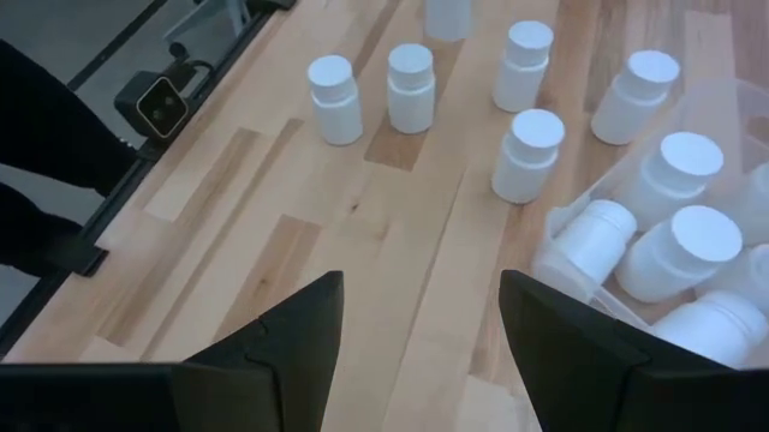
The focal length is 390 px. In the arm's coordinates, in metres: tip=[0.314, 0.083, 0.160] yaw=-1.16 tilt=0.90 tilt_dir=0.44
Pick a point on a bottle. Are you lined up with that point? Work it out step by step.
Bottle: pixel (637, 94)
Spot straight below the gripper: (412, 380)
Offset right in the image ≈ 0.178 m
Offset up in the image ≈ 0.195 m
Image right, in the arm's axes = (cos(yaw), sin(yaw)) = (cos(-1.16), sin(-1.16)) = (0.399, -0.917)
Image up, in the arm's axes = (-sin(yaw), cos(yaw)) = (0.917, 0.399)
Move = offset right × image right + offset up × image up = 0.178 × (0.399, -0.917) + 0.195 × (0.917, 0.399) = (0.250, -0.085) m
New position = tip + move = (0.314, 0.083) + (0.250, -0.085) = (0.564, -0.002) m
Distance to move = √(0.250² + (-0.085)²) = 0.264 m
Lined up (within 0.02 m)? 0.264 ≥ 0.02, so no
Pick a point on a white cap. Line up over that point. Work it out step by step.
White cap: pixel (530, 35)
Spot straight below the gripper: (412, 380)
Offset right in the image ≈ 0.101 m
Offset up in the image ≈ 0.250 m
Image right, in the arm's axes = (cos(yaw), sin(yaw)) = (cos(-1.16), sin(-1.16)) = (0.399, -0.917)
Image up, in the arm's axes = (-sin(yaw), cos(yaw)) = (0.917, 0.399)
Move = offset right × image right + offset up × image up = 0.101 × (0.399, -0.917) + 0.250 × (0.917, 0.399) = (0.270, 0.007) m
New position = tip + move = (0.314, 0.083) + (0.270, 0.007) = (0.584, 0.090) m
Distance to move = √(0.270² + 0.007²) = 0.270 m
Lined up before moving (within 0.02 m)? 0.270 ≥ 0.02, so no
